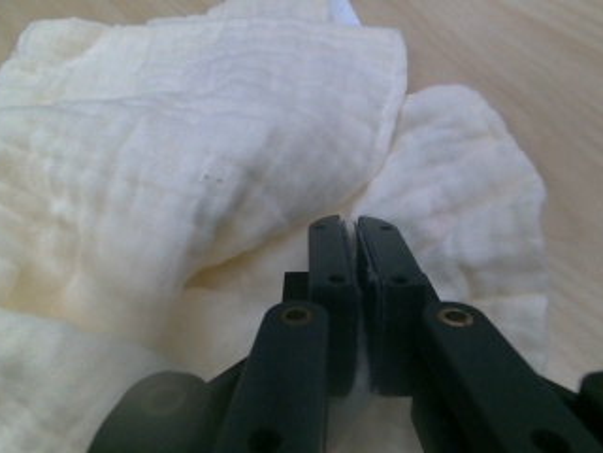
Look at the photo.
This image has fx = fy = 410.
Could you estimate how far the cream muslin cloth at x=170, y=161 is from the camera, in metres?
Looks like 0.119 metres.

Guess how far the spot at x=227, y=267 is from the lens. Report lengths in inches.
Looks like 4.5 inches.

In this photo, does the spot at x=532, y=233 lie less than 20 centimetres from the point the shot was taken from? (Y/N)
Y

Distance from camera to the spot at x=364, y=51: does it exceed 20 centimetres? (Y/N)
N

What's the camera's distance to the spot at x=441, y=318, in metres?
The depth is 0.070 metres.

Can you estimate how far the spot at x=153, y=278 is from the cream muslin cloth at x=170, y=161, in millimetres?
Just about 34 millimetres.

